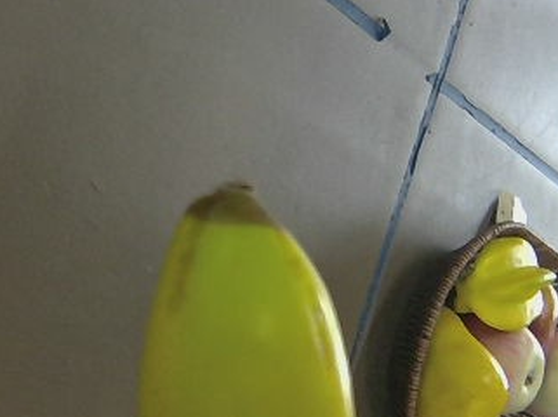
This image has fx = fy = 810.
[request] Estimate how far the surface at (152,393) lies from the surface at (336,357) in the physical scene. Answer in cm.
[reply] 3.1
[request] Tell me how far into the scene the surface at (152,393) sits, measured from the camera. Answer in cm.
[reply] 12.9
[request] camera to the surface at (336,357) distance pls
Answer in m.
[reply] 0.137
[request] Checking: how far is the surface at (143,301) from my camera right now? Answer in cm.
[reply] 44.6
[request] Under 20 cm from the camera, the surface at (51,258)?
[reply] No
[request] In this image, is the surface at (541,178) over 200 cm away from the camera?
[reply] No
